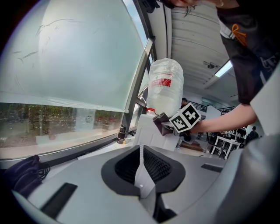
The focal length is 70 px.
1. Give me the depth of the cloth seen at (159, 122).
A. 79.6 cm B. 36.4 cm
B
2. Work out how far point (142, 81) is from the camera's viewpoint.
A. 146.4 cm B. 224.5 cm
A
3. I need to know which is nearer the camera, the bottle seen at (164, 87) or point (117, 94).
A. point (117, 94) B. the bottle seen at (164, 87)
B
4. Where along the depth axis is the dispenser seen at (147, 131), counting from the camera?
A. 84.3 cm B. 40.6 cm C. 19.6 cm
B
5. Is point (189, 126) nearer to the camera than point (83, 94), or the other way round?
A. point (189, 126) B. point (83, 94)
A
